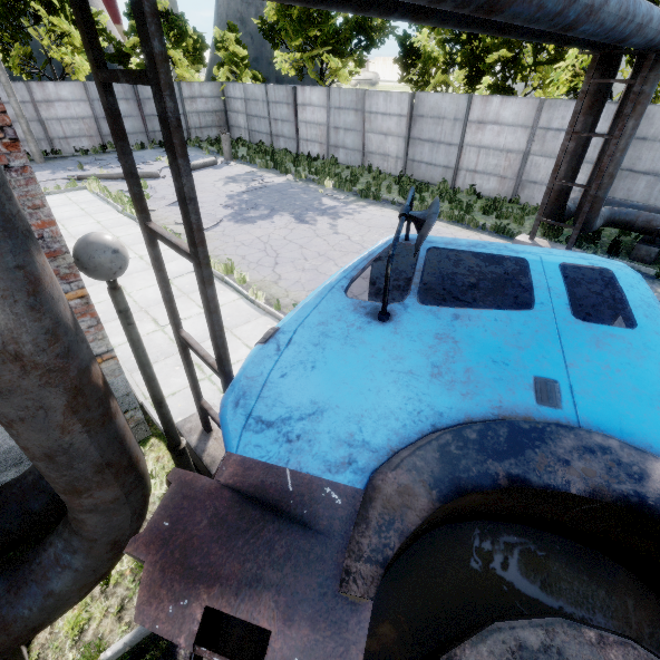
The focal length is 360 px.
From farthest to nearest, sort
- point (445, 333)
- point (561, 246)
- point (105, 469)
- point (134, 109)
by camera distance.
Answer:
point (134, 109) → point (561, 246) → point (105, 469) → point (445, 333)

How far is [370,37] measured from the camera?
20061 mm

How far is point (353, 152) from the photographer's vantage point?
809 inches

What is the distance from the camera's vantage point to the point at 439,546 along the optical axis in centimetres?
168

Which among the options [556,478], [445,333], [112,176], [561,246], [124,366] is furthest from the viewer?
[112,176]

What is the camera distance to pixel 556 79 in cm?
1428

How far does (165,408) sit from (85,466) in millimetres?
927

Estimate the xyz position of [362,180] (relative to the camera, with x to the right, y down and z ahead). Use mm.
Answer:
(1692, -7635, 18422)

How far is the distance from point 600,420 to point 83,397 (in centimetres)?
279

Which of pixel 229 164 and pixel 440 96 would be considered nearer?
pixel 440 96

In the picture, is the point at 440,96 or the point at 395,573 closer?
the point at 395,573

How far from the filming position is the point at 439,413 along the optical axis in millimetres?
1674

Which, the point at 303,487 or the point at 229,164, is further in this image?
the point at 229,164

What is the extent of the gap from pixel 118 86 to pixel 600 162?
2722 centimetres

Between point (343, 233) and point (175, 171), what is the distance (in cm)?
1038

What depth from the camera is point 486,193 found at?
628 inches

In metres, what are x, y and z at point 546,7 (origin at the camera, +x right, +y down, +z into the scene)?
(2.27, -3.37, 3.80)

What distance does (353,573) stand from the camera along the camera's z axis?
47.4 inches

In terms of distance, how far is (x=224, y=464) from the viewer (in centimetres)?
155

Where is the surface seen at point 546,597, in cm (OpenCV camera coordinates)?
(95, 117, 152)

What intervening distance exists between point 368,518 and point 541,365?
4.00 ft

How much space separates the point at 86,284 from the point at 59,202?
8440 mm

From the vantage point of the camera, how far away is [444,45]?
20.6 meters
